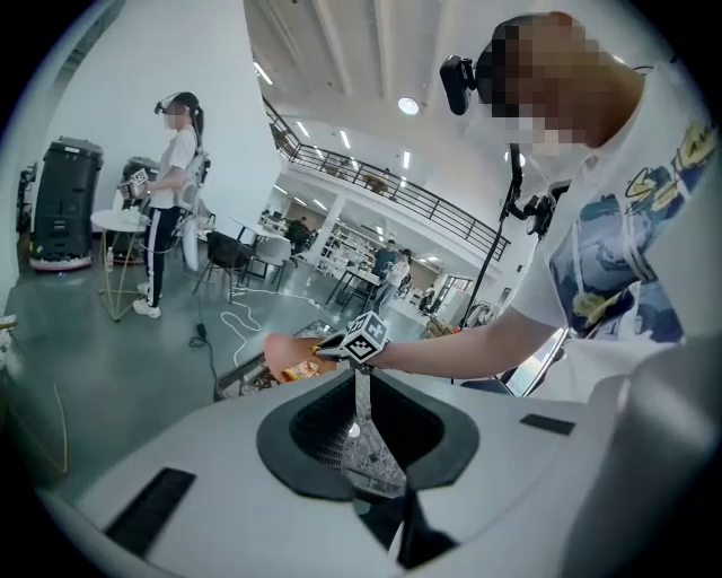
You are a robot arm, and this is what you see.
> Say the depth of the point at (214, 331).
About 1.14 m.
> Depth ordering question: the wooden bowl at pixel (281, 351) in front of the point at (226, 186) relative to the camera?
Yes.
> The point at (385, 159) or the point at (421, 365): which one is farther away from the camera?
The point at (385, 159).
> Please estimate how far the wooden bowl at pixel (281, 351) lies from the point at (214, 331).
About 1.20 m.
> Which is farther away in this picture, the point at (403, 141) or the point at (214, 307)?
The point at (403, 141).
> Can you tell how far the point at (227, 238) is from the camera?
About 1.27 m.
